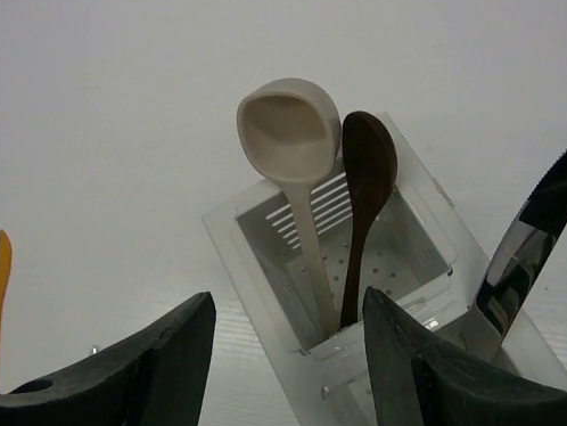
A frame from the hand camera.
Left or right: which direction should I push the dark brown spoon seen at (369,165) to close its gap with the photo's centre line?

left

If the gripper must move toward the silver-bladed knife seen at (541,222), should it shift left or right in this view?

right

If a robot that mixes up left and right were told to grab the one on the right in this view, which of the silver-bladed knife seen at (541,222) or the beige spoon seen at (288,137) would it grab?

the beige spoon

